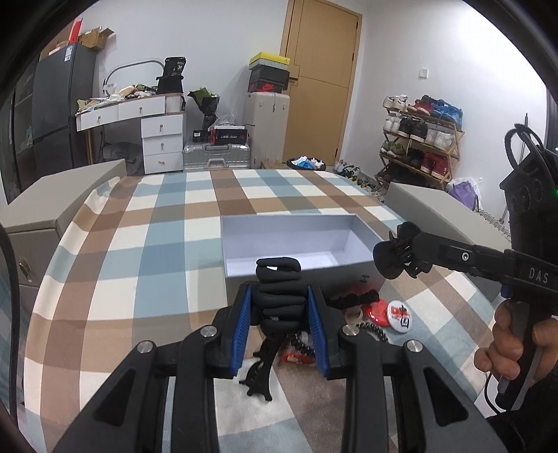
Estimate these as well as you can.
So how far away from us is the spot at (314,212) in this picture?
~41.2cm

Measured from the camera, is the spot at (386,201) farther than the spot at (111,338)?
yep

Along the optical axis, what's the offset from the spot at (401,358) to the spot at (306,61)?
~156.0cm

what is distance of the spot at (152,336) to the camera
~16.3cm

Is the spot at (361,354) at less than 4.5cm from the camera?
nope

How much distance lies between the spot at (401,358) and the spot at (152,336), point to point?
~20.0cm

